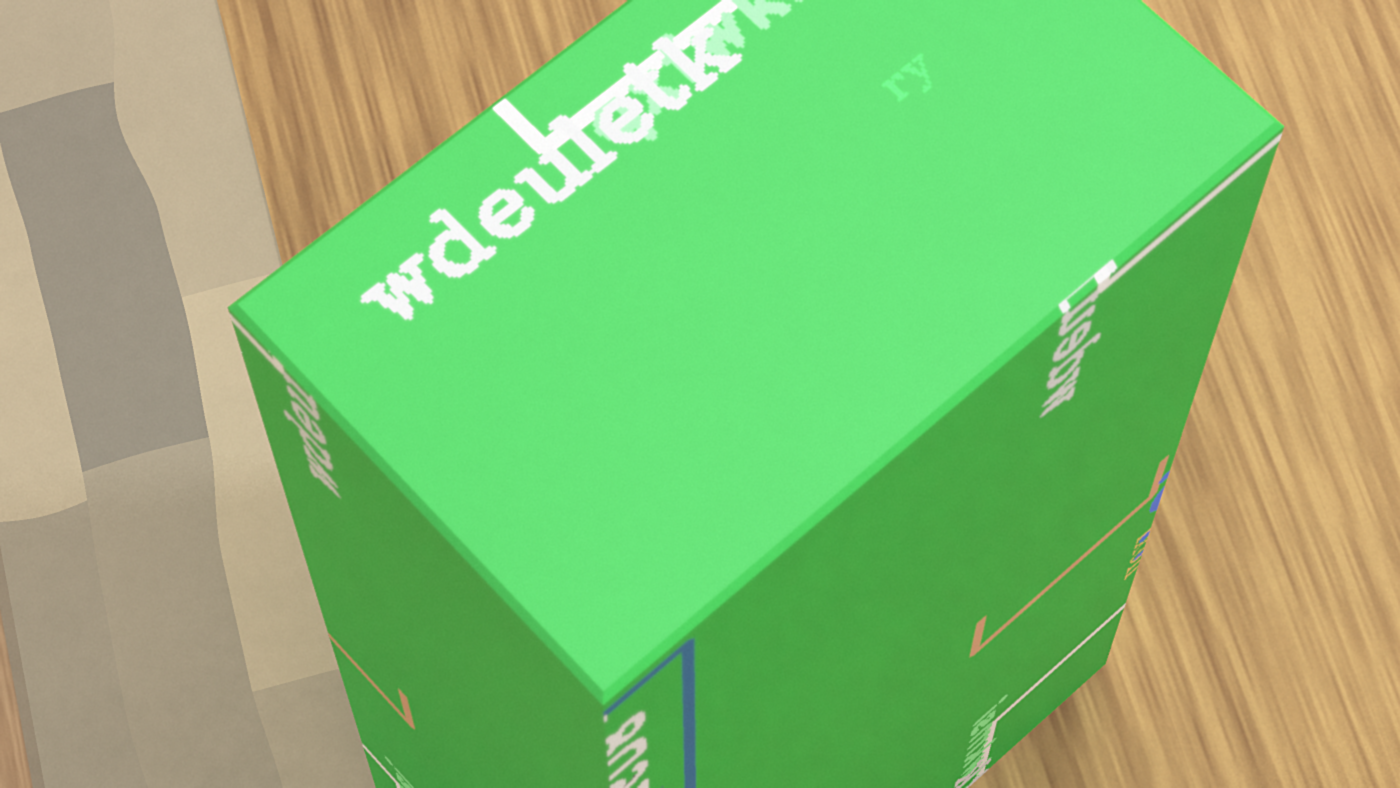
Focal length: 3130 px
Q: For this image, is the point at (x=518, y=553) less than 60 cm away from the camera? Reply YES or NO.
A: YES
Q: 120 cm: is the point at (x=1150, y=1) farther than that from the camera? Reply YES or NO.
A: NO
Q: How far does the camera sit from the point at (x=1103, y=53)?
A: 32.3 cm
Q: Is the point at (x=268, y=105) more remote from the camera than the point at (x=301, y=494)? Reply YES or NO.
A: YES
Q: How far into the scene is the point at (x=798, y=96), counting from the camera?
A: 32.1 cm
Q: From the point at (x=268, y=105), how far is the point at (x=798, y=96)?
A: 20.2 cm
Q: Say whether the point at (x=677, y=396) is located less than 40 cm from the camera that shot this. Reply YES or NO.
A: YES
